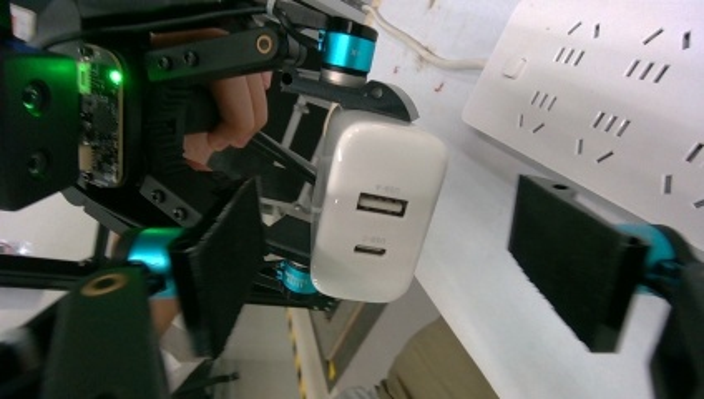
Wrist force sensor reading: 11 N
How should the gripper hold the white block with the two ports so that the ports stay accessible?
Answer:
By its sides, clear of the ports
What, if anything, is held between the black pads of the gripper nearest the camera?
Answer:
Nothing, they are open
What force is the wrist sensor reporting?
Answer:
11 N
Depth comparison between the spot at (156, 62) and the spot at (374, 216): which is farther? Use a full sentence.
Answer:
Depth comparison of the spot at (156, 62) and the spot at (374, 216): the farther is the spot at (156, 62).
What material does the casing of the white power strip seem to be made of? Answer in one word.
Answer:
Plastic
